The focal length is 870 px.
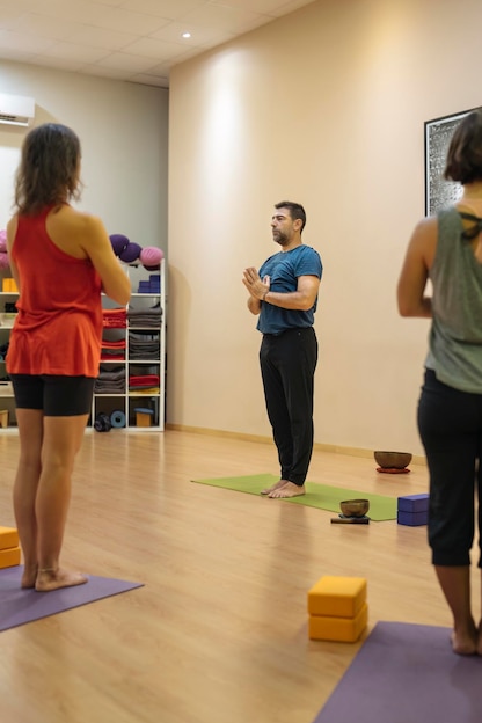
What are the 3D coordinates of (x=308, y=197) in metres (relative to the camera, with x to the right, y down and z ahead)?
(0.51, -1.24, 6.56)

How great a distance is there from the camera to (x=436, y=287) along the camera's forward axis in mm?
1931

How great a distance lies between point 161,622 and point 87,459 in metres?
3.45

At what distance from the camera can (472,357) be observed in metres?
1.87

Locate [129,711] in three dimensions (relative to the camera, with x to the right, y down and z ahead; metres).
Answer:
(-0.22, 0.69, 1.70)

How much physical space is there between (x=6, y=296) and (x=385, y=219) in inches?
140

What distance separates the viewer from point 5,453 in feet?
19.8

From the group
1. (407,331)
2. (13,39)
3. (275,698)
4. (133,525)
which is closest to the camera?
(275,698)

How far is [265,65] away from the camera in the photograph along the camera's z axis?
6973 millimetres

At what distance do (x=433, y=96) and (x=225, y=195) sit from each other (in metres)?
2.34

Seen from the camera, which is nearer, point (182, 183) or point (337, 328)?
point (337, 328)

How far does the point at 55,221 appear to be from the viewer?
238 cm

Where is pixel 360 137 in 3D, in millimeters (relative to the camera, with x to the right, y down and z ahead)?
(848, -1585, 6124)

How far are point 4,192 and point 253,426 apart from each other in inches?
123

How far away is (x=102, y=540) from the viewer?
10.6 ft

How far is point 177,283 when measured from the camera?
8.02m

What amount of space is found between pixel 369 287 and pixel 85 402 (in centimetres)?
387

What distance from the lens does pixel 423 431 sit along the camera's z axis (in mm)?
1930

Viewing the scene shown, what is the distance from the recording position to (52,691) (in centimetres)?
180

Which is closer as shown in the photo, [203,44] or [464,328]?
[464,328]

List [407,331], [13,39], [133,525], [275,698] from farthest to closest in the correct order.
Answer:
[13,39] > [407,331] > [133,525] > [275,698]

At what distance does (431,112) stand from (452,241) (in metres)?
4.03

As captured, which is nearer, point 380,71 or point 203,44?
point 380,71
